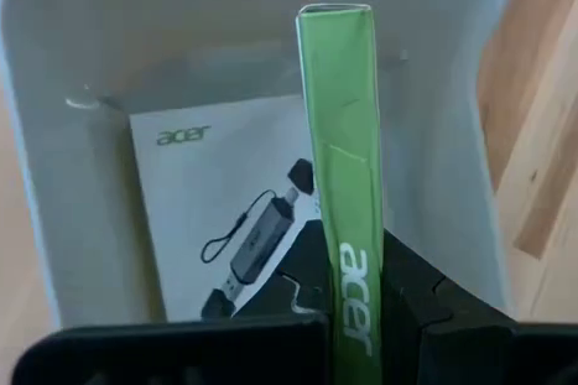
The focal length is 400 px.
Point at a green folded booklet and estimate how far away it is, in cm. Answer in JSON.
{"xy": [342, 186], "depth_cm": 7.7}
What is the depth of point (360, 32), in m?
0.07
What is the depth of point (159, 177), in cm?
16.9
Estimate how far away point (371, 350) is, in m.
0.08
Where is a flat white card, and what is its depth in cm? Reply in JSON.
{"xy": [222, 204], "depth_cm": 17.5}
